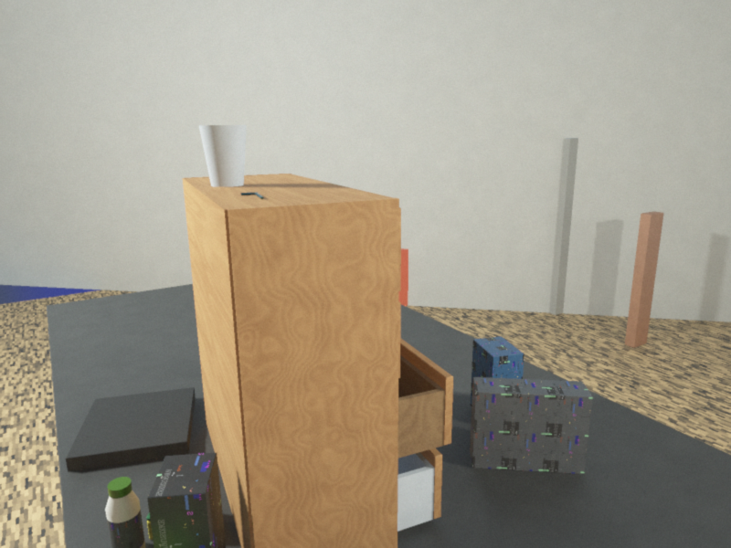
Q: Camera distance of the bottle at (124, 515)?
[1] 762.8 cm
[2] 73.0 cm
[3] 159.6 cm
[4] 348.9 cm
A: 2
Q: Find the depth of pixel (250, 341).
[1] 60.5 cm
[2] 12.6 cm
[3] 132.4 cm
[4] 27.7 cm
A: 1
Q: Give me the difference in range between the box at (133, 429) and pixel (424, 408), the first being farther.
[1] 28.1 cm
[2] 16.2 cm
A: 1
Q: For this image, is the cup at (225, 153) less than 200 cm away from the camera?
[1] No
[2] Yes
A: 2
